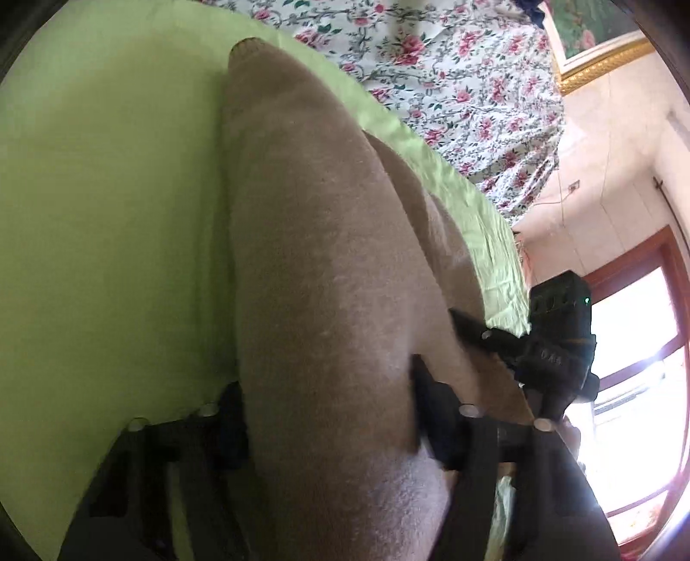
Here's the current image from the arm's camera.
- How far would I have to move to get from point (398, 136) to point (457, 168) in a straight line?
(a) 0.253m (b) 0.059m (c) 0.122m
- (a) 0.253m
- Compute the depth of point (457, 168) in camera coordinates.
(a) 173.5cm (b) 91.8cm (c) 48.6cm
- (c) 48.6cm
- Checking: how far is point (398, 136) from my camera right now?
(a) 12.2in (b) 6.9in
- (a) 12.2in
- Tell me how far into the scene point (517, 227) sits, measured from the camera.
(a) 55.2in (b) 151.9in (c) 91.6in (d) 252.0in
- (a) 55.2in
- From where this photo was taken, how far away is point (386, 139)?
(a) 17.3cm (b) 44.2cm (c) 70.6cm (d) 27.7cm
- (d) 27.7cm
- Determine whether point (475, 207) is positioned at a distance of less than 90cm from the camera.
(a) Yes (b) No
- (a) Yes
